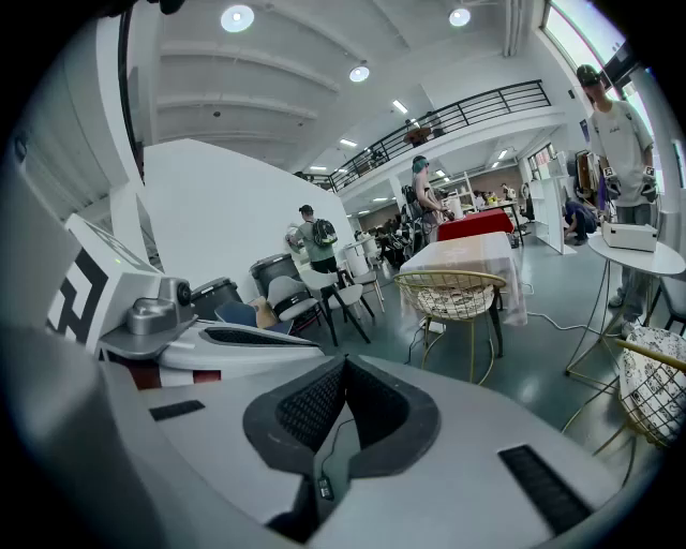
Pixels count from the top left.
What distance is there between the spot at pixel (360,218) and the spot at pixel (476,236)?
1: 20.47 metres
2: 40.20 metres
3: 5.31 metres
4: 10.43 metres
3: 5.31 metres
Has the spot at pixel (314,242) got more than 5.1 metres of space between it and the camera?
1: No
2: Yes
1: No
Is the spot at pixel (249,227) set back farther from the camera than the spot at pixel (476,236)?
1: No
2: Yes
2: Yes
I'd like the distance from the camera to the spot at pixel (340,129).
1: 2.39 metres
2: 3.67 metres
2: 3.67 metres
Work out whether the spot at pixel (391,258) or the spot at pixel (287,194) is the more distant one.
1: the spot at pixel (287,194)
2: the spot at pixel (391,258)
2: the spot at pixel (391,258)
